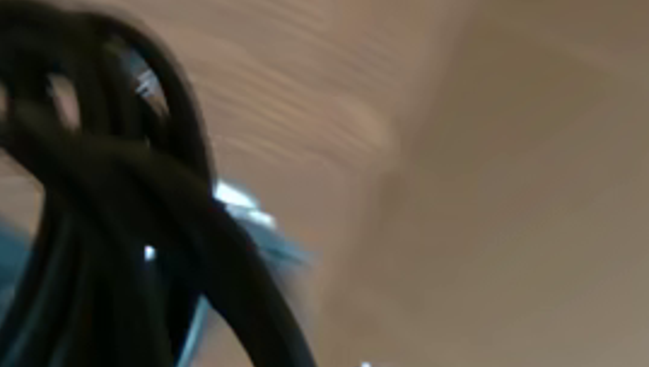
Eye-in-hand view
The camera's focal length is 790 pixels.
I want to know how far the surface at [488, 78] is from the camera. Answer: 36.1 inches
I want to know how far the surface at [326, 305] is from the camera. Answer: 38.6 inches
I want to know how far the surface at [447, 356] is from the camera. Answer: 36.3 inches
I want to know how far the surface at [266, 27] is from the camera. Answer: 22.0 inches
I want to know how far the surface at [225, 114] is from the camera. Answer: 22.4 inches
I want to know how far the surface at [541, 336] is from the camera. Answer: 34.8 inches
